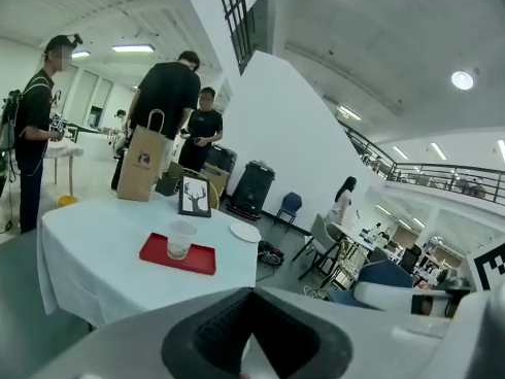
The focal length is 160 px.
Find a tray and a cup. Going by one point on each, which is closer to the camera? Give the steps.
Tray: at (200, 259), depth ≈ 41.6 cm
Cup: at (177, 234), depth ≈ 34.3 cm
Compare the depths: 34.3 < 41.6
Closer to the camera: cup
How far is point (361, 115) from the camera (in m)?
3.826
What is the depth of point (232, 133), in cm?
310.7
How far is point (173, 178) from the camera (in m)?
0.706
